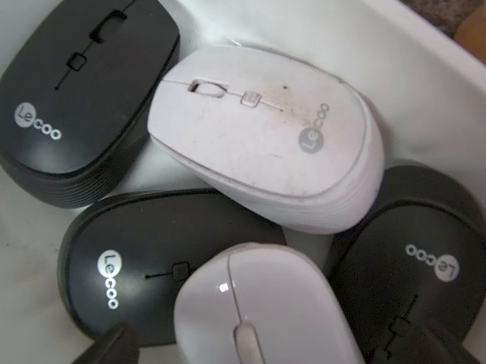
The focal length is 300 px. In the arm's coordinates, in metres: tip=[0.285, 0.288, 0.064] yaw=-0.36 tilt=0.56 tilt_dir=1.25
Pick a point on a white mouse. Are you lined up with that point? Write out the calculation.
White mouse: pixel (268, 125)
Going straight down, the gripper lands at: (271, 340)
Gap right in the image ≈ -0.001 m
Gap up in the image ≈ 0.066 m
Image right, in the arm's axes = (cos(yaw), sin(yaw)) = (cos(-0.36), sin(-0.36)) = (0.936, -0.352)
Image up, in the arm's axes = (-sin(yaw), cos(yaw)) = (0.352, 0.936)
Move = gap right × image right + gap up × image up = -0.001 × (0.936, -0.352) + 0.066 × (0.352, 0.936) = (0.022, 0.062) m
Goal = tip + move = (0.285, 0.288) + (0.022, 0.062) = (0.307, 0.350) m
Distance to move = √(0.022² + 0.062²) = 0.066 m
Lined up (within 0.02 m)? 0.066 ≥ 0.02, so no
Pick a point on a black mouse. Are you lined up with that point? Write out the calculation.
Black mouse: pixel (72, 97)
Going straight down, the gripper lands at: (271, 340)
Gap right in the image ≈ -0.080 m
Gap up in the image ≈ 0.078 m
Image right, in the arm's axes = (cos(yaw), sin(yaw)) = (cos(-0.36), sin(-0.36)) = (0.936, -0.352)
Image up, in the arm's axes = (-sin(yaw), cos(yaw)) = (0.352, 0.936)
Move = gap right × image right + gap up × image up = -0.080 × (0.936, -0.352) + 0.078 × (0.352, 0.936) = (-0.047, 0.101) m
Goal = tip + move = (0.285, 0.288) + (-0.047, 0.101) = (0.238, 0.389) m
Distance to move = √((-0.047)² + 0.101²) = 0.111 m
Lined up (within 0.02 m)? 0.111 ≥ 0.02, so no
